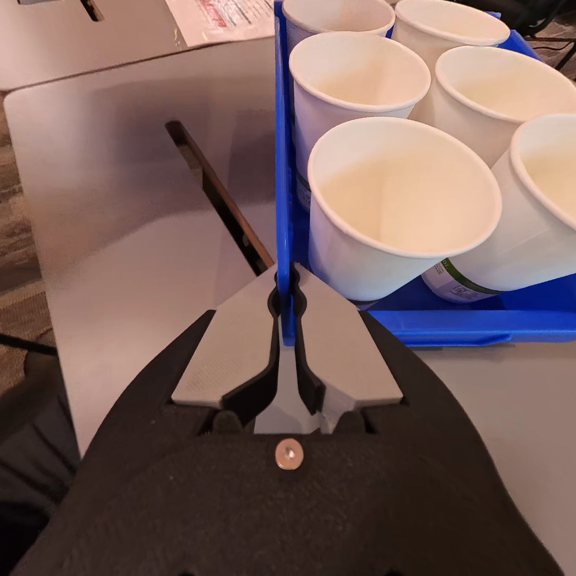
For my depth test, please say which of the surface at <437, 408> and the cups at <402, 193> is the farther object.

The cups at <402, 193>.

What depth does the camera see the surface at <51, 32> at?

382 mm.

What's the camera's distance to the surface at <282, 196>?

124 mm.

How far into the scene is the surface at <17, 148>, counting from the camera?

271 mm.

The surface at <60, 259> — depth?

214 mm.

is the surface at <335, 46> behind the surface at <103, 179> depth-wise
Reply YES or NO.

NO.

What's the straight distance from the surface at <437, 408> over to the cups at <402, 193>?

122 mm.

